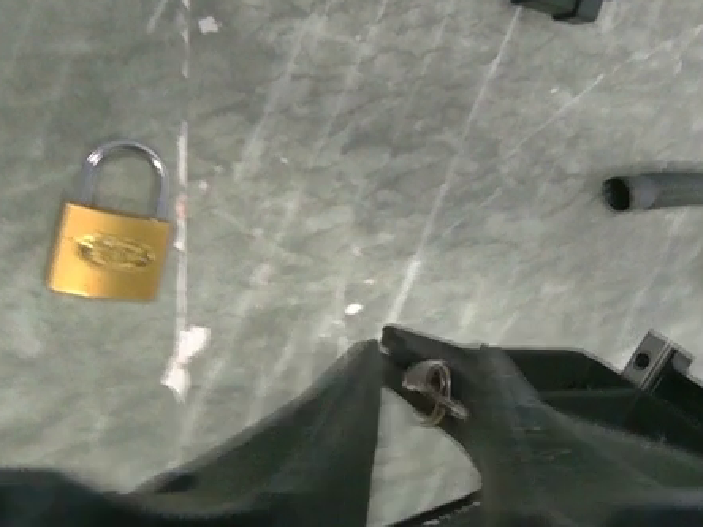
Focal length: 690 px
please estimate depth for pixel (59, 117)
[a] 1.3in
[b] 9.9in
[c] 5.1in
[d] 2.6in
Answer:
b
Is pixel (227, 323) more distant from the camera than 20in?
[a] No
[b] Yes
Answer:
a
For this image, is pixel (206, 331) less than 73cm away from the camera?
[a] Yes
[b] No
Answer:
a
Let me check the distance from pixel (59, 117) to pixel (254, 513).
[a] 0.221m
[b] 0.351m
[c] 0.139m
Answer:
a
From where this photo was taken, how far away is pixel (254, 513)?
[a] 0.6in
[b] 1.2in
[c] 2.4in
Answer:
c
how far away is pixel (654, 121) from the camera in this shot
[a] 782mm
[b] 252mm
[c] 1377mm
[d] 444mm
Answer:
d
